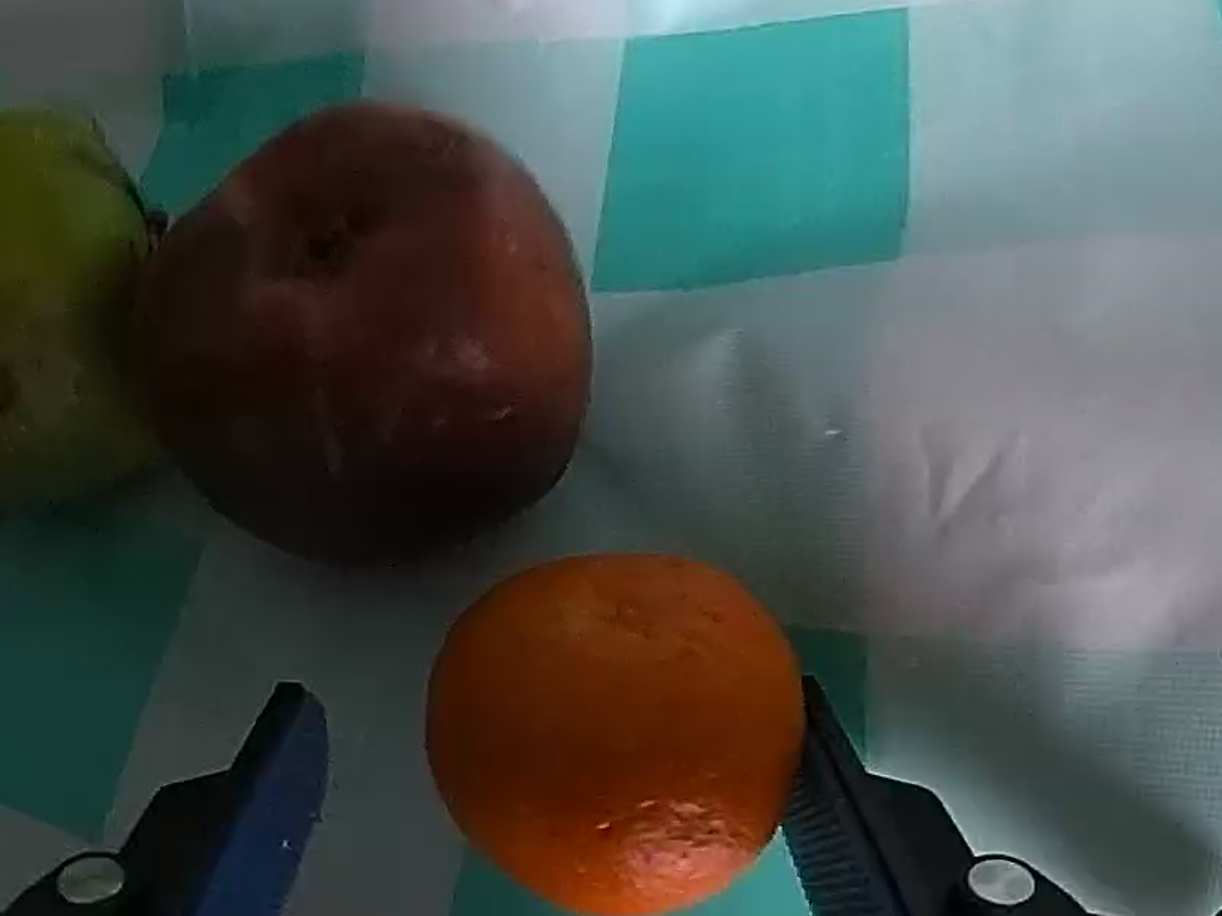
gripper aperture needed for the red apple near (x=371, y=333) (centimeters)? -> 6.0 cm
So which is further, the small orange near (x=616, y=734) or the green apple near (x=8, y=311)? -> the green apple
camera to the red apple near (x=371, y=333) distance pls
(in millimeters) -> 102 mm
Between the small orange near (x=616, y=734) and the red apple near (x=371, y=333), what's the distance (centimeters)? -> 5.1 cm
